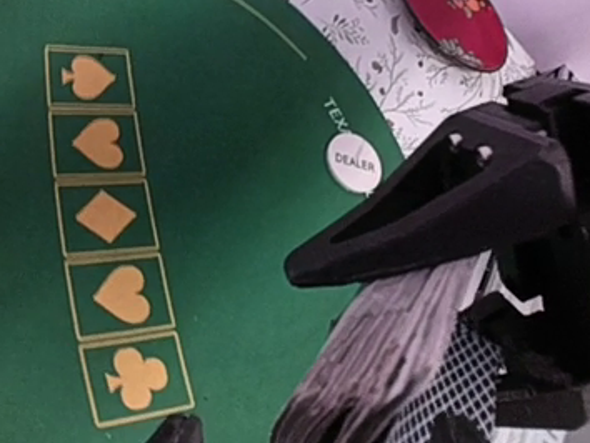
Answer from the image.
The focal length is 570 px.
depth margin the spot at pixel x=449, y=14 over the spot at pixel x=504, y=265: 35.8 cm
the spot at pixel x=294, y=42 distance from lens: 42.7 cm
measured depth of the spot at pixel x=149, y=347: 29.6 cm
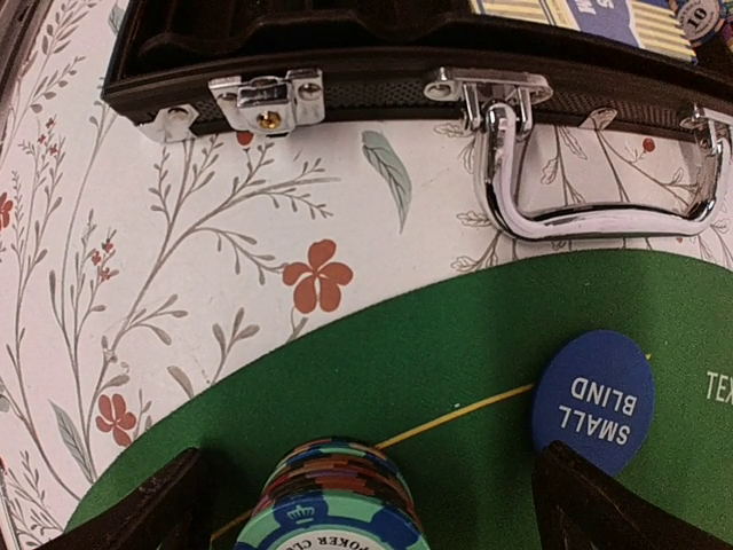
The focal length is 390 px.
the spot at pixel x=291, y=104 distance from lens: 8.3 cm
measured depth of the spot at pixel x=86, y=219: 10.4 cm
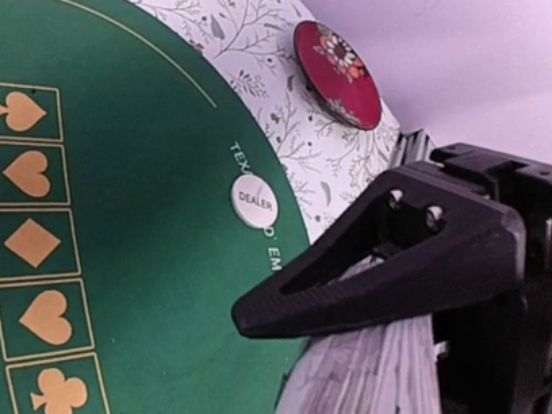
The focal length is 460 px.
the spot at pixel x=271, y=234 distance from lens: 38.4 cm
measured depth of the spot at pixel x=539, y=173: 11.8 cm
